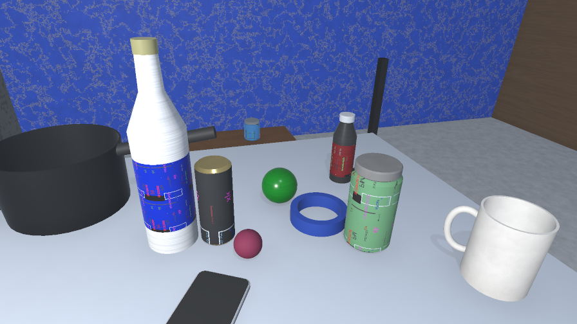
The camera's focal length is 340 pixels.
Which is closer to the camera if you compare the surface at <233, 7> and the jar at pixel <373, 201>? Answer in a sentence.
It looks like the jar at pixel <373, 201> is nearer.
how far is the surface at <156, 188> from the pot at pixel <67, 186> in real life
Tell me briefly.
~167 mm
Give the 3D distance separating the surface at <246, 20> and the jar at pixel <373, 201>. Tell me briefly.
Best guess: 2576 mm.
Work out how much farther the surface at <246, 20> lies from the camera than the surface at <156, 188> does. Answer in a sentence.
The surface at <246, 20> is 2257 mm farther back.
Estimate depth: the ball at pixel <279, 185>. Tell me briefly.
597 mm.
